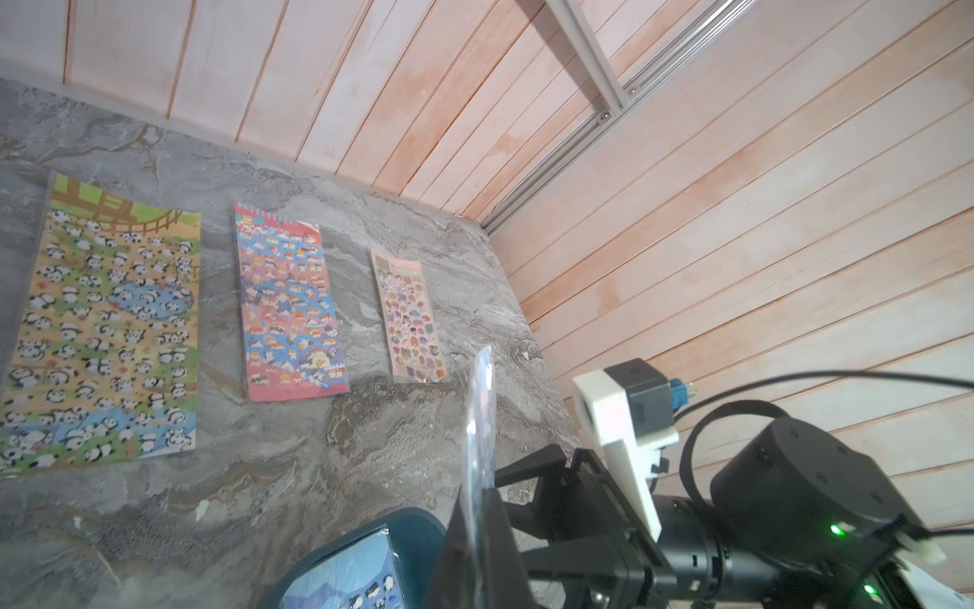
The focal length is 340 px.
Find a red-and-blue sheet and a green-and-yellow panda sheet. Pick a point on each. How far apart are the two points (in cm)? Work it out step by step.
Red-and-blue sheet: at (290, 310), depth ~ 37.2 cm
Green-and-yellow panda sheet: at (105, 326), depth ~ 26.0 cm
Difference across the image ~ 8.1 cm
Depth difference = 37.2 - 26.0 = 11.2 cm
Distance = sqrt(difference across the image**2 + depth difference**2) = sqrt(8.1**2 + 11.2**2) = 13.8 cm
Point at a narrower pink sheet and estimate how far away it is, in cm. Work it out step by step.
Position in the image: (412, 315)
Edges: (398, 259), (421, 382)
Size in pixels = sqrt((421 - 398)**2 + (382 - 259)**2) = 125 px
Physical size ~ 18.9 cm
Distance = focal length * physical size / size in pixels = 340 * 18.9 / 125 = 51.4 cm
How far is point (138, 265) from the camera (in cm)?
29.2
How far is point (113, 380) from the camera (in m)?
0.248
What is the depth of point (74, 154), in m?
0.297
